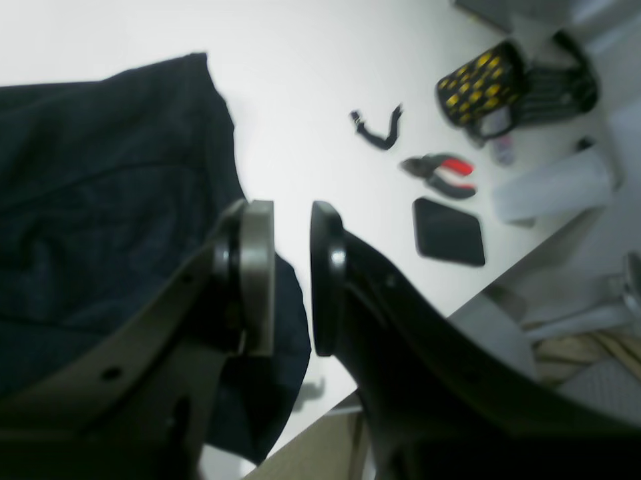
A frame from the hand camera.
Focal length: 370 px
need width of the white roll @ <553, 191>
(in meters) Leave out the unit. 0.075
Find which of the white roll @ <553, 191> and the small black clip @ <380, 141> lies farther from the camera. white roll
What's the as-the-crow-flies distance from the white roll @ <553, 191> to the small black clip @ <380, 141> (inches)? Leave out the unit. 12.0
